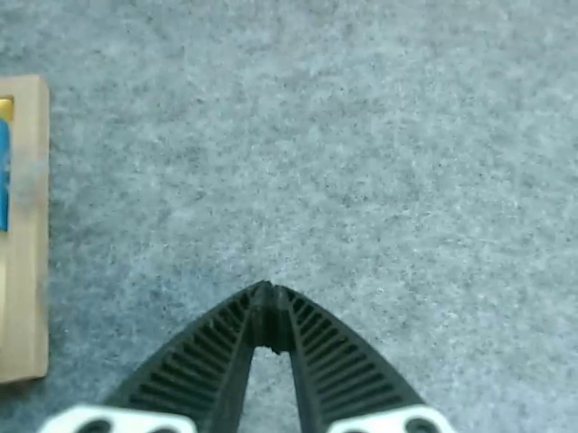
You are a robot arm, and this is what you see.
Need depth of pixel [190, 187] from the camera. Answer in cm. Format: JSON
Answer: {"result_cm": 16.5}
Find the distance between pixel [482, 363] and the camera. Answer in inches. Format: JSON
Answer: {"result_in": 5.9}
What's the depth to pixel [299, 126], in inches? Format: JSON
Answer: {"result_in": 7.0}
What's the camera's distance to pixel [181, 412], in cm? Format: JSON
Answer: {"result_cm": 7.9}
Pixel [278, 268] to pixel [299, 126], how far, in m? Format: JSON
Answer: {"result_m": 0.063}
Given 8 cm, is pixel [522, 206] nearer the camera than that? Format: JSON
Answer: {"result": false}
